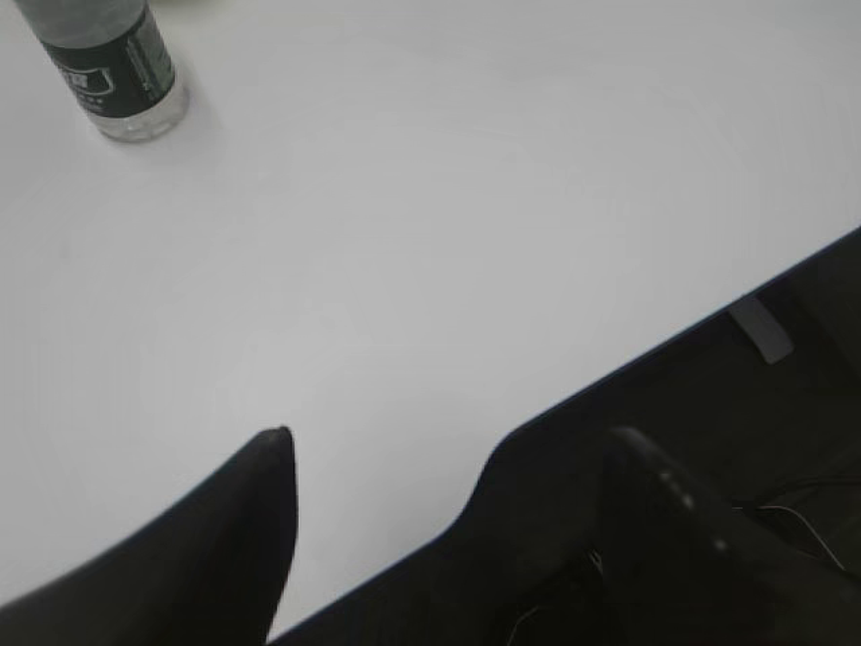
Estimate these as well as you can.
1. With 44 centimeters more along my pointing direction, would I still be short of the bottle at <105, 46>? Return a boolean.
False
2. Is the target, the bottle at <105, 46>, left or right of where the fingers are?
Left.
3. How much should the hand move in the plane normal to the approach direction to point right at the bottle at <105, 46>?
16.8 centimeters left and 7.4 centimeters up.
